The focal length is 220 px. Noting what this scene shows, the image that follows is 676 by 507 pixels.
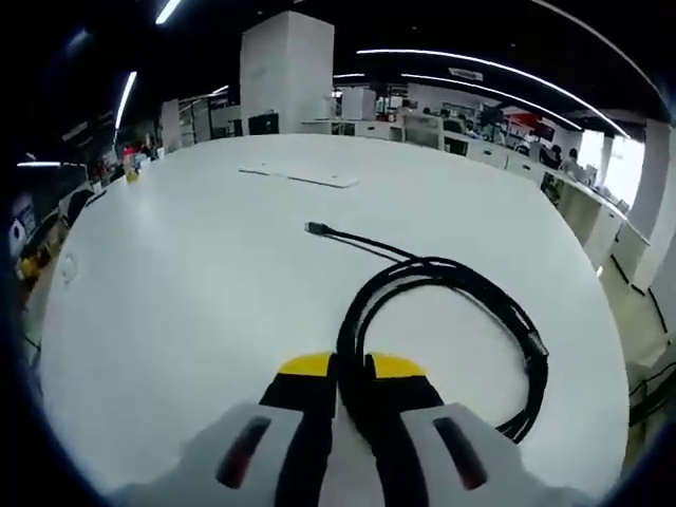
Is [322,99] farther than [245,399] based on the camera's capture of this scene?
Yes

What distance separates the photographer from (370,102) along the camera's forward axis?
2087 mm

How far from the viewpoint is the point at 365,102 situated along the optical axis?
80.45 inches

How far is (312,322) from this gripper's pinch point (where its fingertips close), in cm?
4.6

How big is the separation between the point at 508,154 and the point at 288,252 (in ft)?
7.489

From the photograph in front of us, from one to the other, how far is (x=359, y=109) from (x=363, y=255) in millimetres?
2461

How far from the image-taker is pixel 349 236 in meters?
0.234

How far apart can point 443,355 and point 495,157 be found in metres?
2.226

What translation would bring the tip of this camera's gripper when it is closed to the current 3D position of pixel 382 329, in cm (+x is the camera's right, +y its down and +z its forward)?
(1.1, -0.6, 2.1)

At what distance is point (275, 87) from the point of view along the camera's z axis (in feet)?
7.459

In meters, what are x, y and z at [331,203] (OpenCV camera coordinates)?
(-0.027, -0.078, 0.308)

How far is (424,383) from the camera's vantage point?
0.080m

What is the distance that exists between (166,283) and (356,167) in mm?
425

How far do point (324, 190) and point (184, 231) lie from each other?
227mm

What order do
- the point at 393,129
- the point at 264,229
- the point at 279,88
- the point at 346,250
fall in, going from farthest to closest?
1. the point at 279,88
2. the point at 393,129
3. the point at 264,229
4. the point at 346,250

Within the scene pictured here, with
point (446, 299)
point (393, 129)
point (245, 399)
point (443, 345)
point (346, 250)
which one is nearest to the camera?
point (245, 399)

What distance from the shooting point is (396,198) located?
0.329 meters

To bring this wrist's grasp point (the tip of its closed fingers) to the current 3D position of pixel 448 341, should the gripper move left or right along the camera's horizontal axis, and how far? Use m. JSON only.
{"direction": "right", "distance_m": 0.058}

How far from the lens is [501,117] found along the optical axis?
3.920 metres

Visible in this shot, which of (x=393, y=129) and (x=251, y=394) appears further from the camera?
(x=393, y=129)

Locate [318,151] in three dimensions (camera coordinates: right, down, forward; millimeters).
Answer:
(-96, -324, 618)

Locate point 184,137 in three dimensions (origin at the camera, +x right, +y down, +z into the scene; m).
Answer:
(-5.617, -4.076, 5.129)

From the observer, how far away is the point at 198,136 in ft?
17.107

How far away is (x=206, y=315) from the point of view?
0.147 meters

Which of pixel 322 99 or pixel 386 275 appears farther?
pixel 322 99

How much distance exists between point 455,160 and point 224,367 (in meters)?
0.811

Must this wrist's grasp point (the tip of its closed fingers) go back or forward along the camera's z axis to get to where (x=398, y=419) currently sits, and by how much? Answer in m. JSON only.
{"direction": "back", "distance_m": 0.067}
